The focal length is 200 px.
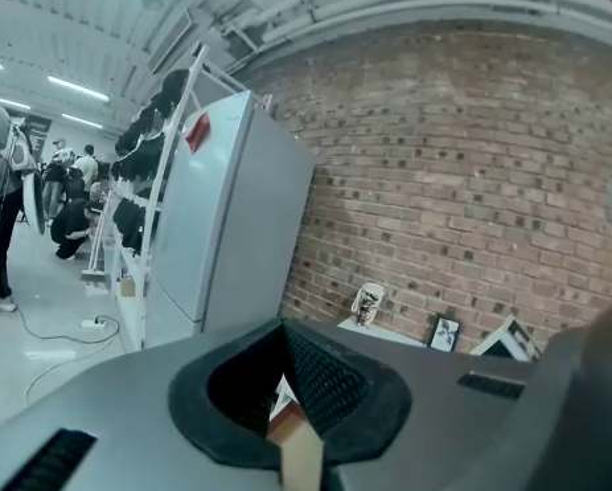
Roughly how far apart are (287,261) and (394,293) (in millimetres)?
527

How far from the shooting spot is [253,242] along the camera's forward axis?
0.77m

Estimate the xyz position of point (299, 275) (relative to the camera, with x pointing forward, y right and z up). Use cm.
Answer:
(110.7, -3.5, -16.9)

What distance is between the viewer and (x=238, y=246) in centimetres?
71.3

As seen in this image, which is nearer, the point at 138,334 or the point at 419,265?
the point at 419,265

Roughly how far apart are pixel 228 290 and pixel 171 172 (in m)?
0.64

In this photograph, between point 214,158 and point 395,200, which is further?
point 395,200

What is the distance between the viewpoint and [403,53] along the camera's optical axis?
0.80 metres

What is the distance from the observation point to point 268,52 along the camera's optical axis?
1.36 meters

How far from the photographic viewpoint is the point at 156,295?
79.1cm

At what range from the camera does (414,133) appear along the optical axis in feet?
2.67

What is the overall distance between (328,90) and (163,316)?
155.8 cm

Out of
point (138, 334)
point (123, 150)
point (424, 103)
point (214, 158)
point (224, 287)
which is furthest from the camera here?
point (123, 150)

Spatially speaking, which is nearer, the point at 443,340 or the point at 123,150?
the point at 443,340

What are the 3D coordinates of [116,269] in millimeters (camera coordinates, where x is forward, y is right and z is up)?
(1343, -1686, -266)

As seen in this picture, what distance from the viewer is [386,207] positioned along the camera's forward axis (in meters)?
0.89

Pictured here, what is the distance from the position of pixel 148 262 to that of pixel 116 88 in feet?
12.59

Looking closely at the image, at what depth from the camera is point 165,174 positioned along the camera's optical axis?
0.82m

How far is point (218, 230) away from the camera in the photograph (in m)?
0.61

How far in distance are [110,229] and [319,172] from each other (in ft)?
6.36

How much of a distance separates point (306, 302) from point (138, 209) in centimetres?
102.9

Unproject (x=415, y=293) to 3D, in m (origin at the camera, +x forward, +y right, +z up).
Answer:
(0.811, 0.466, -0.206)

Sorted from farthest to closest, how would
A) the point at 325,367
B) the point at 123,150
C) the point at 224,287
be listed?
the point at 123,150, the point at 224,287, the point at 325,367
